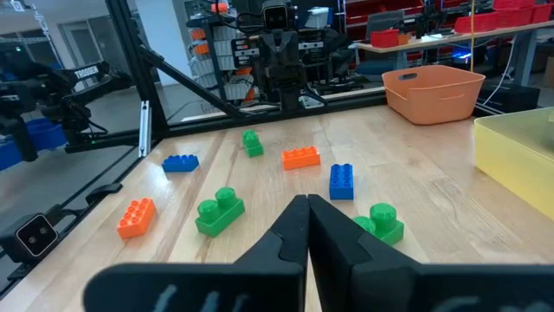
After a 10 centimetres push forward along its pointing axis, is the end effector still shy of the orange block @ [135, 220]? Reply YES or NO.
YES
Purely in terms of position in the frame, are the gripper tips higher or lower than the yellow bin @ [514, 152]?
lower
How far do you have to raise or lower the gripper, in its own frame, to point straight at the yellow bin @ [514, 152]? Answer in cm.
down by 5
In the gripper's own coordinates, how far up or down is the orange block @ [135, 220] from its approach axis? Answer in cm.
down by 16
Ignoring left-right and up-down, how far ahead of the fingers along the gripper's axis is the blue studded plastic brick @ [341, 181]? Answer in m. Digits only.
0.25
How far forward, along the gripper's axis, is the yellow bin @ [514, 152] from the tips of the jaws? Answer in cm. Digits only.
20
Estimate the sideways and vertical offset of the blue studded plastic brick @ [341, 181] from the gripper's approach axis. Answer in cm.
right by 8, down by 11
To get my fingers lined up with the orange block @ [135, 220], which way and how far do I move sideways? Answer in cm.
left by 21
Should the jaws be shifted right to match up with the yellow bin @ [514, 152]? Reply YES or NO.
YES
